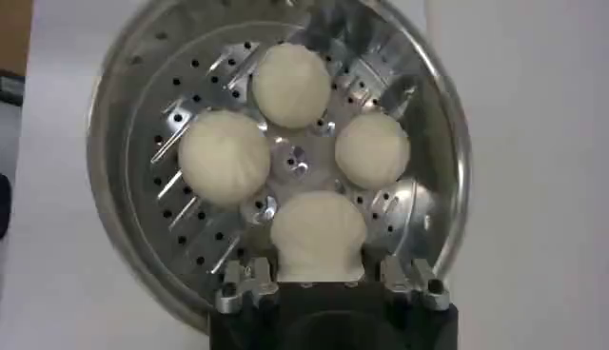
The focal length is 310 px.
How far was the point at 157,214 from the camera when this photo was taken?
0.845ft

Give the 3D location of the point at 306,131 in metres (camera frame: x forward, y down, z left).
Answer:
(0.308, -0.047, 0.000)

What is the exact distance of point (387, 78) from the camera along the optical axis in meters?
0.324

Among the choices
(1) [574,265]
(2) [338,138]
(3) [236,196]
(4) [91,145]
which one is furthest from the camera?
(1) [574,265]

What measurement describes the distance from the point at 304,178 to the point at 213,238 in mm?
99

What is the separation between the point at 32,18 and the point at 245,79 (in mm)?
314

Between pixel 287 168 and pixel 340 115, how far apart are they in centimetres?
8.0

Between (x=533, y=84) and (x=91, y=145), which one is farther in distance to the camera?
(x=533, y=84)

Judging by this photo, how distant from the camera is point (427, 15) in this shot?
57.9 cm

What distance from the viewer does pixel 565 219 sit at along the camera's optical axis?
533 mm

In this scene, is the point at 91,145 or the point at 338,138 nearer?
the point at 91,145

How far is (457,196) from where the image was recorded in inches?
10.39

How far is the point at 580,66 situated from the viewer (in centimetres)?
58.5

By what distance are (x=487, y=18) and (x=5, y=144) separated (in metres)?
1.211

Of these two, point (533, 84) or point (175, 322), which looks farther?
point (533, 84)

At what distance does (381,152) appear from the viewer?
0.930 feet

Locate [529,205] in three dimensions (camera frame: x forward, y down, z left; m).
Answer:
(0.515, 0.044, -0.374)

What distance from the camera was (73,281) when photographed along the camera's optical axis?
0.349 m

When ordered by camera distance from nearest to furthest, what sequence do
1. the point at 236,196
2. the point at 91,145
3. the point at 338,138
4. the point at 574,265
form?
the point at 91,145, the point at 236,196, the point at 338,138, the point at 574,265

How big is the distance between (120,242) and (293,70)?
18.2 cm

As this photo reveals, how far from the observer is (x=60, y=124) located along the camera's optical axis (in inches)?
14.70

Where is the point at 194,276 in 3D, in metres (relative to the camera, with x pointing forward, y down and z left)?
(0.260, 0.081, 0.094)

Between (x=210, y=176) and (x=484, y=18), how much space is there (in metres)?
0.559
